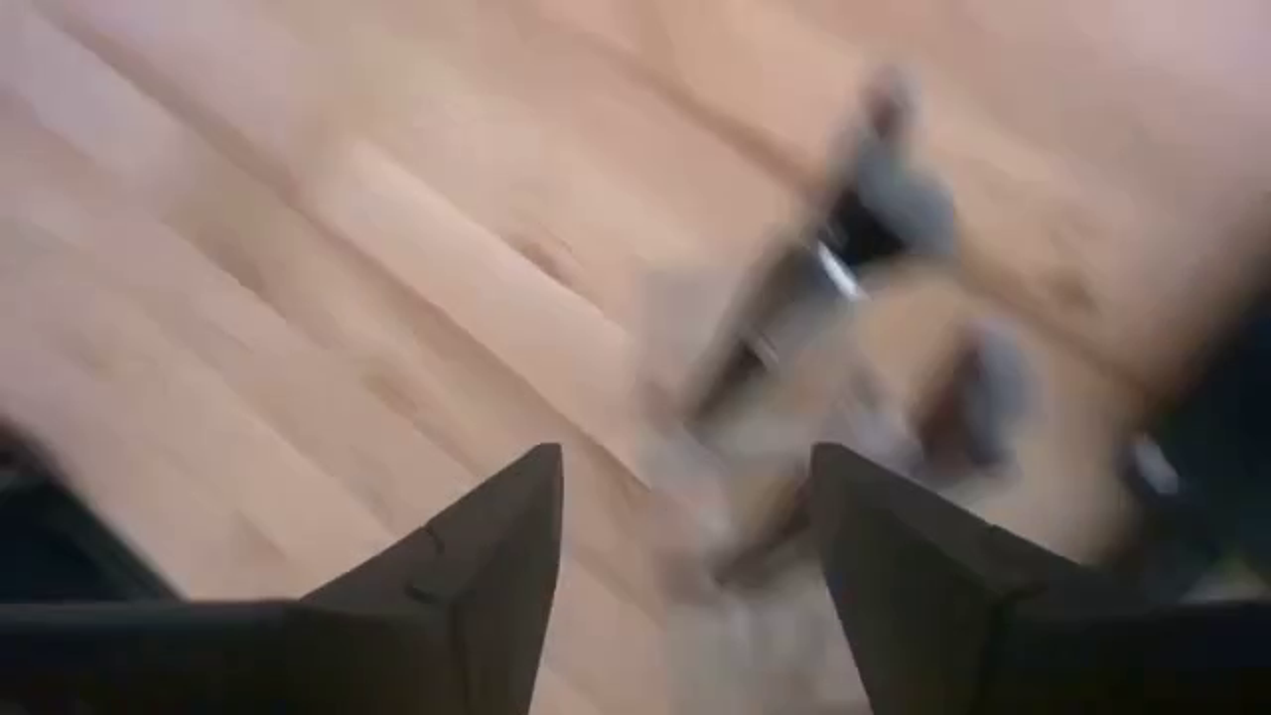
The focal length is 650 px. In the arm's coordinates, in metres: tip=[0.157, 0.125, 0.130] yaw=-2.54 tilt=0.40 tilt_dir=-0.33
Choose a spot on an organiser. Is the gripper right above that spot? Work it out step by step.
Organiser: at (815, 378)
Going straight down, the gripper lands at: (749, 390)
Offset right in the picture ≈ 0.026 m
Offset up in the picture ≈ 0.005 m
Picture right, in the arm's axes = (cos(yaw), sin(yaw)) = (cos(-2.54), sin(-2.54)) = (-0.824, -0.566)
Picture up, in the arm's axes = (-sin(yaw), cos(yaw)) = (0.566, -0.824)
Move = offset right × picture right + offset up × picture up = 0.026 × (-0.824, -0.566) + 0.005 × (0.566, -0.824) = (-0.019, -0.019) m
Target = tip + move = (0.157, 0.125) + (-0.019, -0.019) = (0.138, 0.106) m
Distance to move = √((-0.019)² + (-0.019)²) = 0.027 m
Lined up (within 0.02 m)? 0.027 ≥ 0.02, so no
